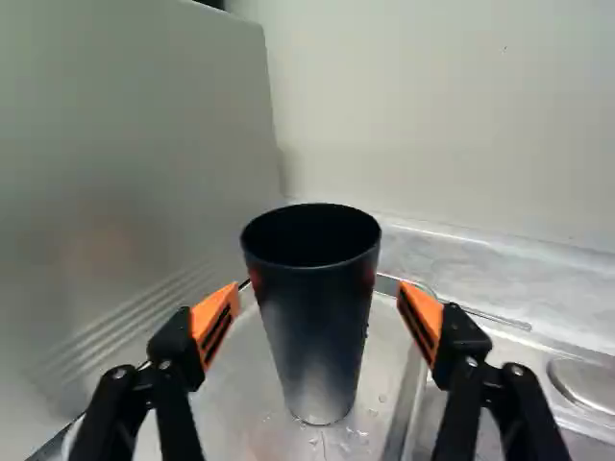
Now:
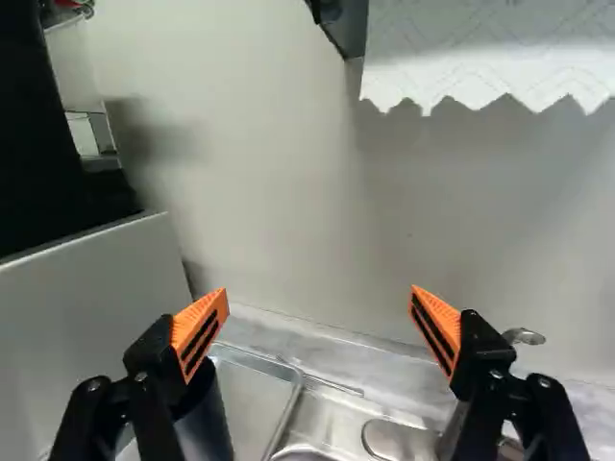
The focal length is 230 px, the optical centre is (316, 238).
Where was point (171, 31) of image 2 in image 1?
out of view
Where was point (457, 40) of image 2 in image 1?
out of view
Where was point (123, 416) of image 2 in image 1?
on the gripper
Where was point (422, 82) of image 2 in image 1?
out of view
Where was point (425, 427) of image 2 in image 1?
out of view
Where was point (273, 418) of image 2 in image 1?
[399, 338]
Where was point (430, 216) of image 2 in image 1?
out of view
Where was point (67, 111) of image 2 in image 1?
out of view
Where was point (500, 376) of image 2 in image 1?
on the gripper
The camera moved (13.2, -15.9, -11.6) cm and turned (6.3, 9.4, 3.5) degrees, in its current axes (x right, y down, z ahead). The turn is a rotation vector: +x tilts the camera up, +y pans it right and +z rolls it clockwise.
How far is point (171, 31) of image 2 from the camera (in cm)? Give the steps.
Match in image 1: out of view, so can't triangulate
Estimated depth ≈ 33.8 cm
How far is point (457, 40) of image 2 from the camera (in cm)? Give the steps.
Match in image 1: out of view, so can't triangulate
Estimated depth ≈ 10.7 cm
